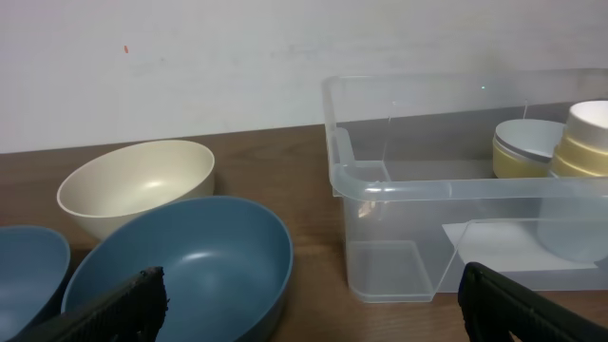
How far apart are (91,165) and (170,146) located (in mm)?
99

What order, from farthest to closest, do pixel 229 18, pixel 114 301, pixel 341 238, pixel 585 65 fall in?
pixel 585 65 > pixel 229 18 > pixel 341 238 > pixel 114 301

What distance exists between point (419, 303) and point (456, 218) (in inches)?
4.29

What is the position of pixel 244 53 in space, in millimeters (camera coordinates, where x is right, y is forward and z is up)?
(-108, 541, 208)

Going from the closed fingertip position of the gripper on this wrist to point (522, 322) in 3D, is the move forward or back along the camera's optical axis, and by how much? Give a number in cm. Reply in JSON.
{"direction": "back", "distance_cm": 2.7}

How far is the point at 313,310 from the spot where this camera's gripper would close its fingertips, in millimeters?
202

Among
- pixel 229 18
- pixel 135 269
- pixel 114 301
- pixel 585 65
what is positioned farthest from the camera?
pixel 585 65

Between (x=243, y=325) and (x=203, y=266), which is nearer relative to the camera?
(x=243, y=325)

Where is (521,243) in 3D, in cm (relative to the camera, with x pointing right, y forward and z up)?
(16.2, 23.0, -5.4)

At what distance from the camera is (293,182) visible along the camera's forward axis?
453 millimetres

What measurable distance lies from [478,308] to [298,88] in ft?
1.779

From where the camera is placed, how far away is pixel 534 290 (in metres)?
0.276

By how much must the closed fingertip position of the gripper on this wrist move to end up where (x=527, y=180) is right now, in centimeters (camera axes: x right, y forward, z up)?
(14.5, 10.3, 2.8)

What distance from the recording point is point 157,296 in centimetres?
9.0

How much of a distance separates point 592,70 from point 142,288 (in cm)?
55.3

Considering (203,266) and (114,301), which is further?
(203,266)

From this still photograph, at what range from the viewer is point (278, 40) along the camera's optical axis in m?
0.538

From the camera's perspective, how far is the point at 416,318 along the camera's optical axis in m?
0.265

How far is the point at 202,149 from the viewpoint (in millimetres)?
405

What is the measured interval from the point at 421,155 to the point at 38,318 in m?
0.453

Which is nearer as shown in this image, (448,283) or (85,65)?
(448,283)

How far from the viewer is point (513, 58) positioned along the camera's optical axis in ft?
2.033

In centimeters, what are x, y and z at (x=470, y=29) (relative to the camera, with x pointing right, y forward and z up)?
(31.1, 57.6, 26.8)

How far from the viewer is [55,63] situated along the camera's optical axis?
506 millimetres

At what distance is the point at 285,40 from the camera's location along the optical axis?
1.769 feet

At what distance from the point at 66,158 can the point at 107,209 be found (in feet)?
0.744

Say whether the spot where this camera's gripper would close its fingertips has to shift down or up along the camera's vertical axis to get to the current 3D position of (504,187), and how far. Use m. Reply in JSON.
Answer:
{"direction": "up", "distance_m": 0.024}
